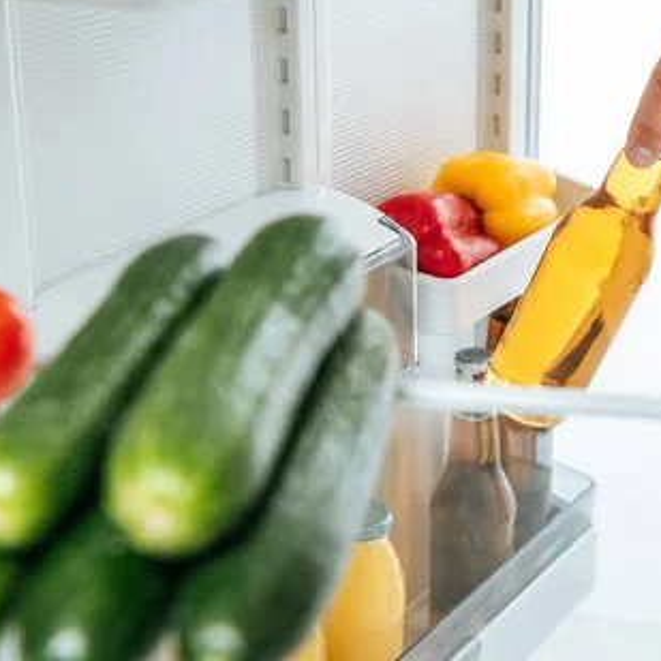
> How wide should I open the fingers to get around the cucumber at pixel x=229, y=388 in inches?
2.1 inches
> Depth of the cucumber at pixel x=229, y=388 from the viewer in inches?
34.2 inches
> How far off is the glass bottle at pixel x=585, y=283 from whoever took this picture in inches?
56.8 inches
